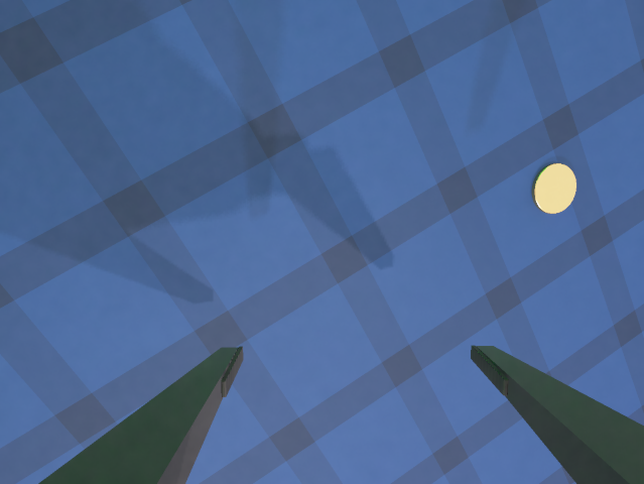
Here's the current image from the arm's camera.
Measured from the camera, the coin seen at (x=553, y=188) is 0.162 m away.
Between the coin seen at (x=553, y=188) and the surface at (x=488, y=24), the distance is 0.068 m.
Compared with the surface at (x=22, y=59), the surface at (x=430, y=33) is farther from the lens by 0.028 m.
The z-distance from the camera to the surface at (x=253, y=132) is 0.131 m.
Going straight from the surface at (x=85, y=226) to the surface at (x=516, y=173) covers 0.156 m.
The image puts the surface at (x=488, y=24) at a depth of 0.145 m.
Seen from the camera, the surface at (x=85, y=226) lies at a depth of 0.124 m.
